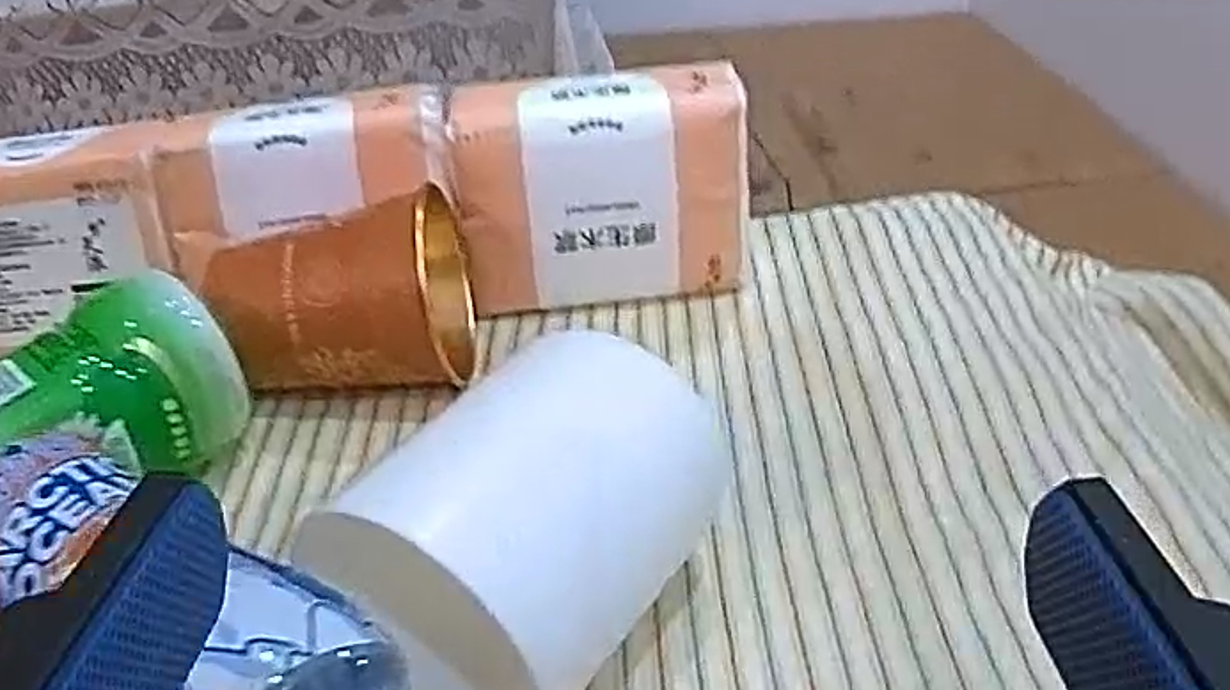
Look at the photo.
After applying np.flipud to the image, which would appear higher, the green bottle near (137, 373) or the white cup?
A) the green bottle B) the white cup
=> B
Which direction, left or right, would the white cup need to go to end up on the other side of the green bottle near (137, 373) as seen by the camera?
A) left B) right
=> A
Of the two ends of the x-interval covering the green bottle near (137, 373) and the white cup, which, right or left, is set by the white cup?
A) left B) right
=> B
